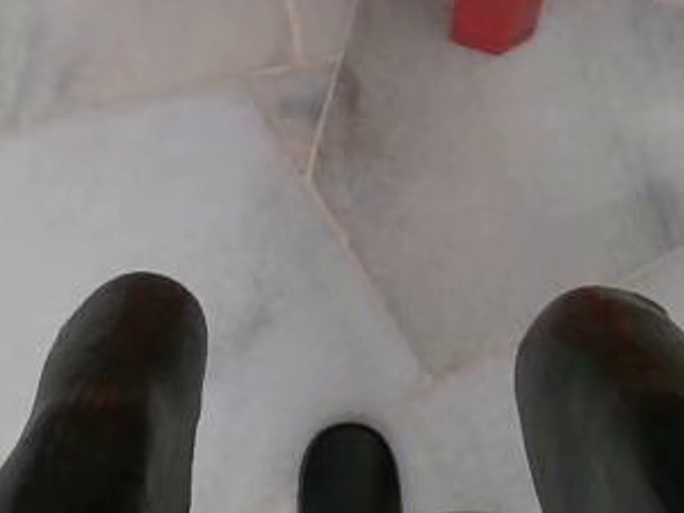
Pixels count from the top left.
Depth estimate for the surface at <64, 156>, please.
About 66.6 cm
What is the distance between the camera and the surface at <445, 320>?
About 66.3 cm
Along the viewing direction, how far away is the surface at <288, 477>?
About 64.2 cm
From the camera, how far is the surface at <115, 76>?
About 67.5 cm
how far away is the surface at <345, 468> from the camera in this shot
About 60.6 cm
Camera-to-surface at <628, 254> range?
About 67.8 cm
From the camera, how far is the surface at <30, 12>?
About 68.0 cm
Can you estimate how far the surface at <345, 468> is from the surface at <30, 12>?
About 40.1 cm
